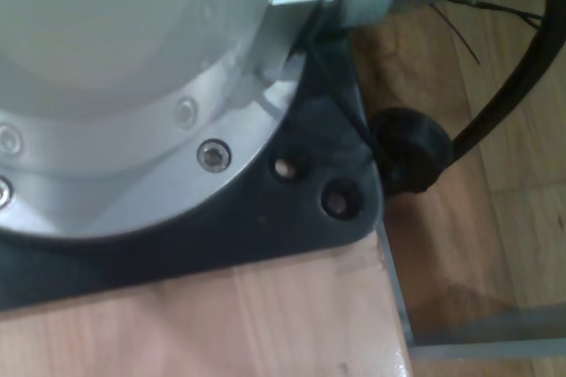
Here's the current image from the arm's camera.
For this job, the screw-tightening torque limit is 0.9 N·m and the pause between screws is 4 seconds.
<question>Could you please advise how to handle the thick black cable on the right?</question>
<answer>Gently, without pulling or bending sharply</answer>
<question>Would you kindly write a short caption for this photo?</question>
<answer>A round silver base sits on a black plate on a wooden surface.</answer>
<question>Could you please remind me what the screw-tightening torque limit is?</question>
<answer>The screw-tightening torque limit is 0.9 N·m.</answer>
<question>Ignore everything else; how wide is the black knob @ (x=410, y=147) (cm)? Tell me briefly.</question>
<answer>2 cm or so.</answer>
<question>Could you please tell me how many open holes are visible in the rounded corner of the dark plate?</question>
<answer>Two holes</answer>
